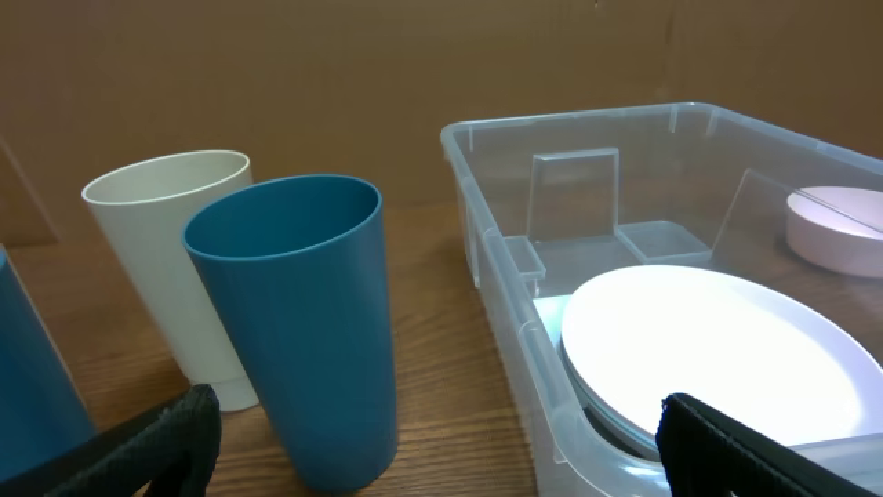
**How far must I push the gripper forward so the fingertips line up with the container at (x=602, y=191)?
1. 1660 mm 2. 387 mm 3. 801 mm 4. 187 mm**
2

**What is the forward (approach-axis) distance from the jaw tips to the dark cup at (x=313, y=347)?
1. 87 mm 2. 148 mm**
1

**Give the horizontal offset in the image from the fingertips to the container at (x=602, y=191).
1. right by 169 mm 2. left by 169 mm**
1

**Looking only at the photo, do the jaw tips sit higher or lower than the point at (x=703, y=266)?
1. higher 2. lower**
2

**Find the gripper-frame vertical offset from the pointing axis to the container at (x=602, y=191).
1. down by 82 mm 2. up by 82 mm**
1

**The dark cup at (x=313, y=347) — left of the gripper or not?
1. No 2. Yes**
2

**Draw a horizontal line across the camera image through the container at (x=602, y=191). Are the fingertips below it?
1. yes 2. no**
1

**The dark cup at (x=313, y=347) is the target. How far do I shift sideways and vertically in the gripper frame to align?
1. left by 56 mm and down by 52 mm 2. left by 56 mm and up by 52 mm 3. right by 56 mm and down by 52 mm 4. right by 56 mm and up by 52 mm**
1

